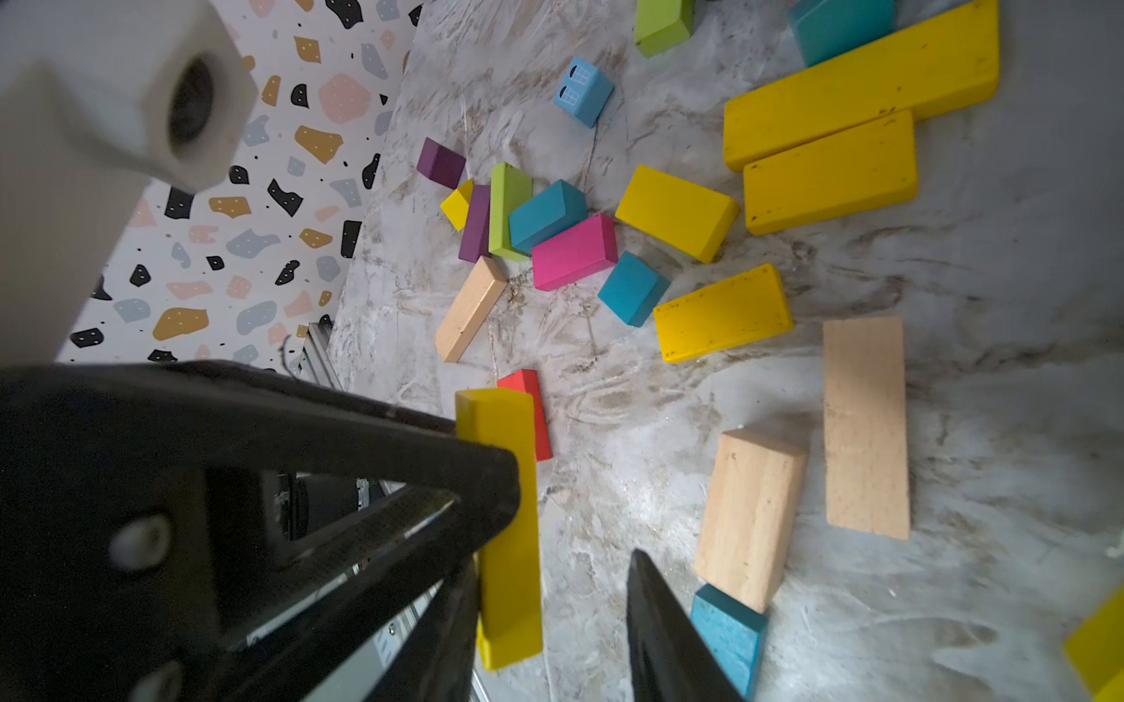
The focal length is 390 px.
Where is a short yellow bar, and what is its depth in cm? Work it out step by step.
Pixel: (735, 313)
Opposite edges: (711, 285), (730, 347)
Apparent span = √((730 - 711)² + (347 - 285)²) = 65 px
Real span ≈ 2.9 cm
Depth = focal length × real span / apparent span = 390 × 2.9 / 65 = 17.4 cm
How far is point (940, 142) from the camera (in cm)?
14.9
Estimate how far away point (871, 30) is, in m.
0.158
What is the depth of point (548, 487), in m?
0.267
